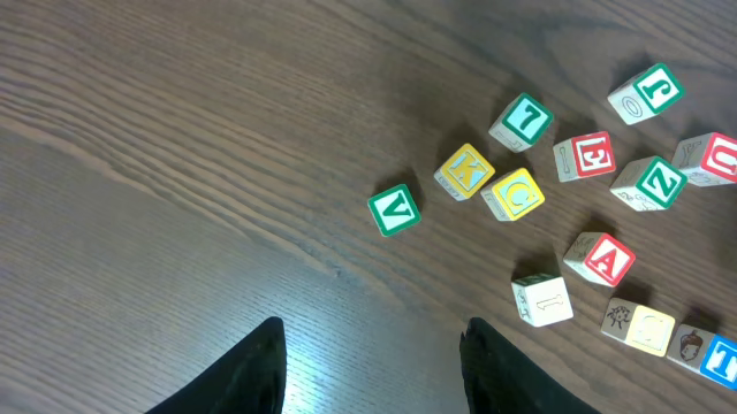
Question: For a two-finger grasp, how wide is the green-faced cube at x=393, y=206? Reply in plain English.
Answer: 0.03 m or so.

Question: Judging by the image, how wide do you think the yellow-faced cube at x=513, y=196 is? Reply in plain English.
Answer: Best guess: 0.04 m.

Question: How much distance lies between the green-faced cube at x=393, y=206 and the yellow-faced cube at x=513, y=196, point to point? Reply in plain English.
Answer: Around 0.09 m, point to point.

